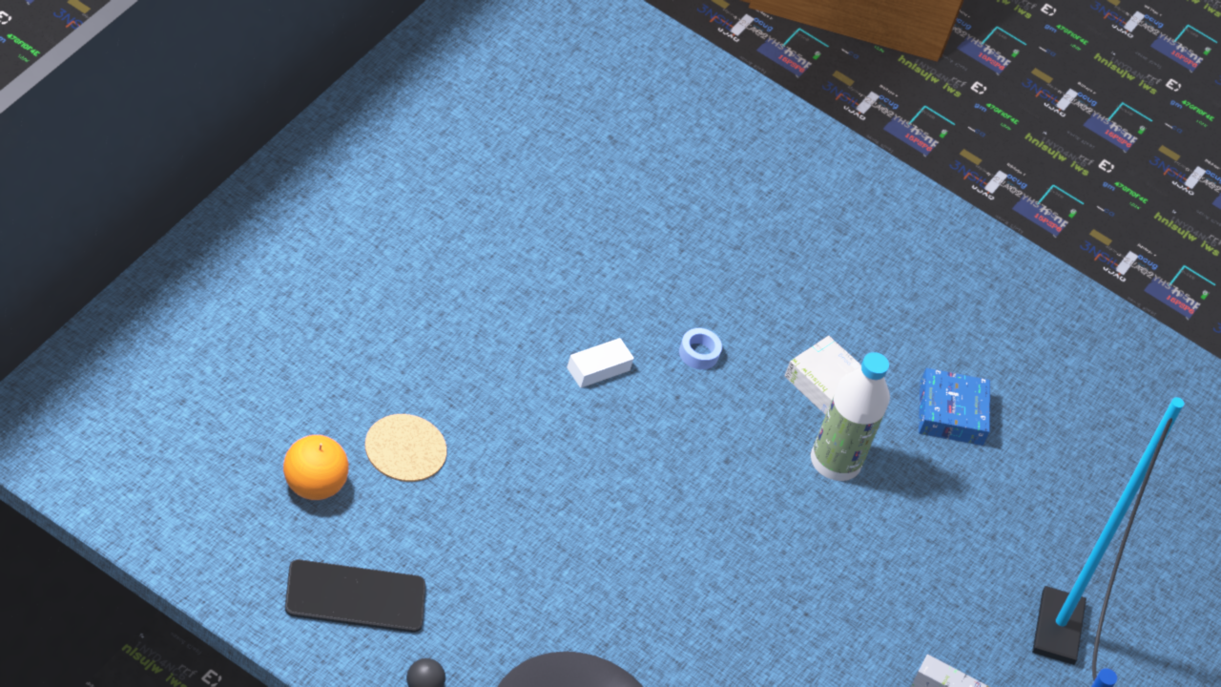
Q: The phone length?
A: Roughly 0.15 m
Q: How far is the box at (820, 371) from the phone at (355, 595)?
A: Roughly 0.66 m
